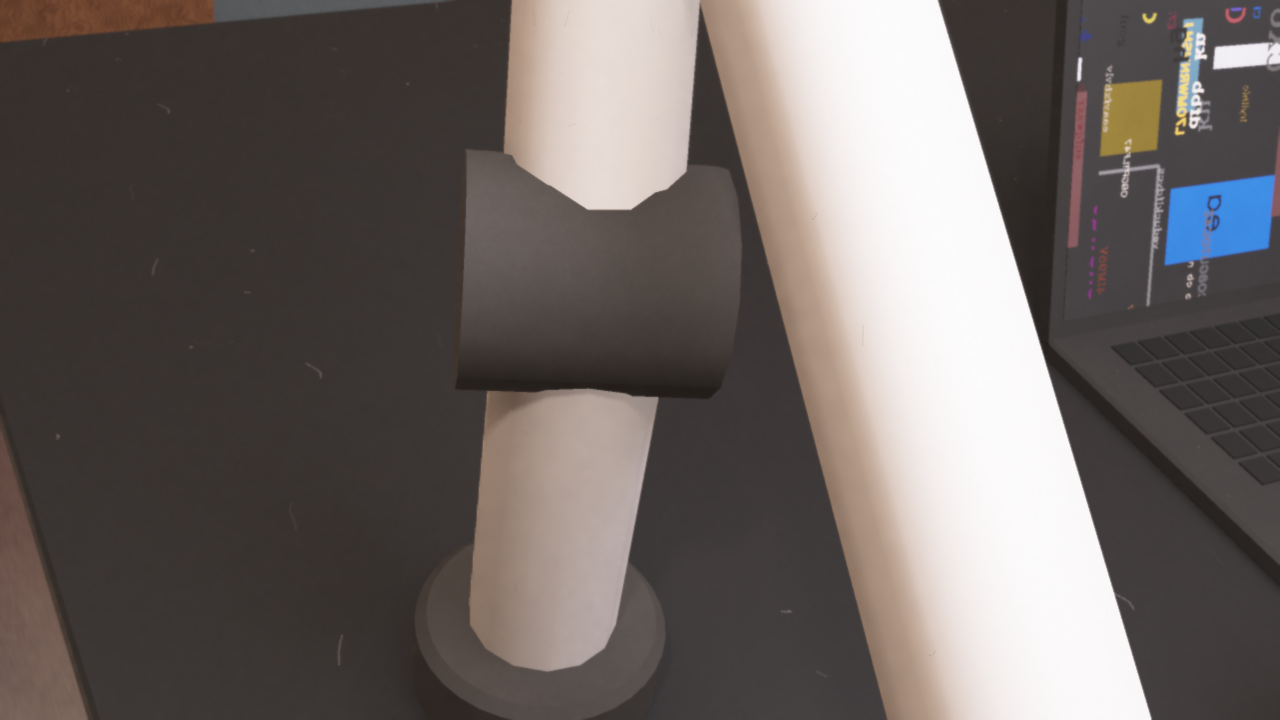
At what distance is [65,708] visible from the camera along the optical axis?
141.2 centimetres

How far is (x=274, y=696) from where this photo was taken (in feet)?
1.562

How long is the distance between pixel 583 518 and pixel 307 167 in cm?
42.2

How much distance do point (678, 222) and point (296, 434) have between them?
11.24 inches

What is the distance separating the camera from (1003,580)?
26.3cm

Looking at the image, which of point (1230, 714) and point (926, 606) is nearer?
point (926, 606)

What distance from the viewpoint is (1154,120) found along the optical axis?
699 mm

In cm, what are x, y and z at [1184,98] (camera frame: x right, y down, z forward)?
(29.0, -13.9, 70.4)

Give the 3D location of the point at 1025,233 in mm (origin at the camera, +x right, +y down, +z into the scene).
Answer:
(239, -78, 818)

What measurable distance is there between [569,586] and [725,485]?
177 mm

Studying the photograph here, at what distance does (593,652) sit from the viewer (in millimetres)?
465

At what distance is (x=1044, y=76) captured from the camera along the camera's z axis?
3.331ft

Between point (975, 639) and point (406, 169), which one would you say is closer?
point (975, 639)

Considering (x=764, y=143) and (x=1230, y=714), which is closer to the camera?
(x=764, y=143)

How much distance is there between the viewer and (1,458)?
1687 millimetres

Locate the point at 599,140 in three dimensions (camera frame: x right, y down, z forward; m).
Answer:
(-0.011, -0.059, 0.356)

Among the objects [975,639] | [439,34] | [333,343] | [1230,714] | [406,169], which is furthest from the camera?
[439,34]

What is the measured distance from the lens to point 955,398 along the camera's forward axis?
0.270m

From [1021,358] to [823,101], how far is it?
6.9 cm

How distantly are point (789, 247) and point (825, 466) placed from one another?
0.161ft

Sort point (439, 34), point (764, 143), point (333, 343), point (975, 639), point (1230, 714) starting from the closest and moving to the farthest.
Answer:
1. point (975, 639)
2. point (764, 143)
3. point (1230, 714)
4. point (333, 343)
5. point (439, 34)

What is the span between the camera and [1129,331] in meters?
0.724

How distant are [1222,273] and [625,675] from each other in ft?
1.542
